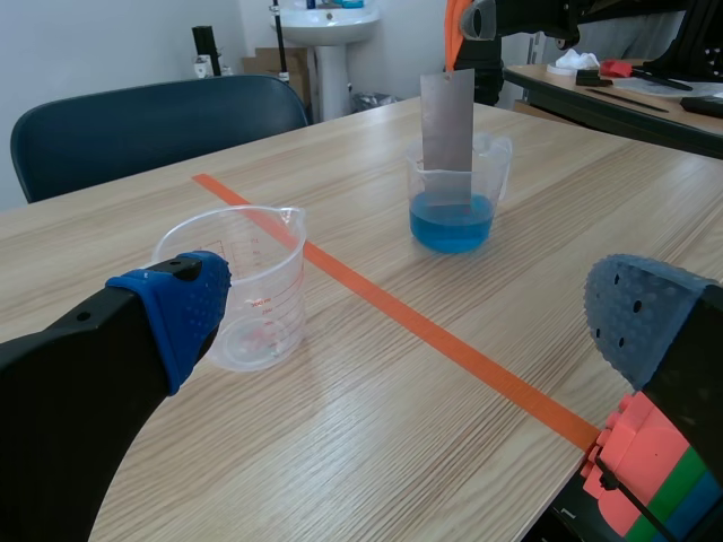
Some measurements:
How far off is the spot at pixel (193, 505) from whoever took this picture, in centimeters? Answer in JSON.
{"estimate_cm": 22.7}
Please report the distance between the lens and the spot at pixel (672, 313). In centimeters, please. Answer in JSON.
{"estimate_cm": 8.0}
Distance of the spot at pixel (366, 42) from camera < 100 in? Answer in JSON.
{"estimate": true}
